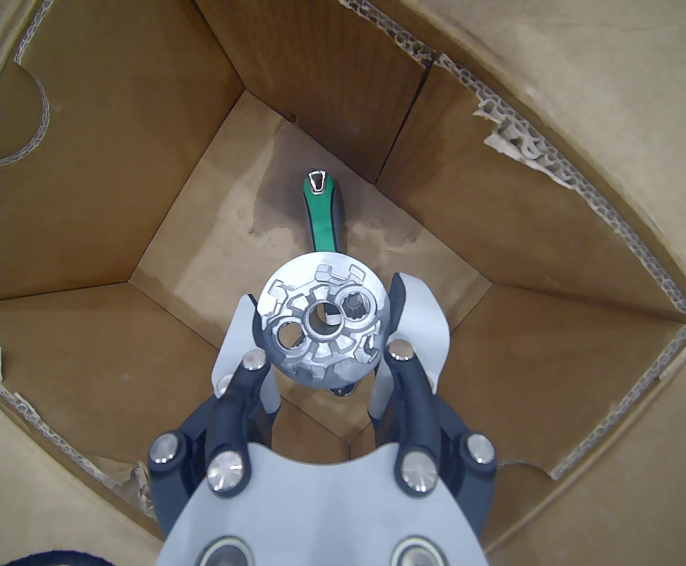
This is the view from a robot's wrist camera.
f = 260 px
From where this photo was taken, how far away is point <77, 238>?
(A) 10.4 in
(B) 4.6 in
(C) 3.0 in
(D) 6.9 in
D
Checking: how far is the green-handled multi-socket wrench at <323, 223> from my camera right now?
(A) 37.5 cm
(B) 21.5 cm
B
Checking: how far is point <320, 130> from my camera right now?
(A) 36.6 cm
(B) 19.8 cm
B
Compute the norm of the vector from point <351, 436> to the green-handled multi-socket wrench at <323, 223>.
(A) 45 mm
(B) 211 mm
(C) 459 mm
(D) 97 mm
B
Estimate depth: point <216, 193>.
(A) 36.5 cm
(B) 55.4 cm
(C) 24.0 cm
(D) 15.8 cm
C
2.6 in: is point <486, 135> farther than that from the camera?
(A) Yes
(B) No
A
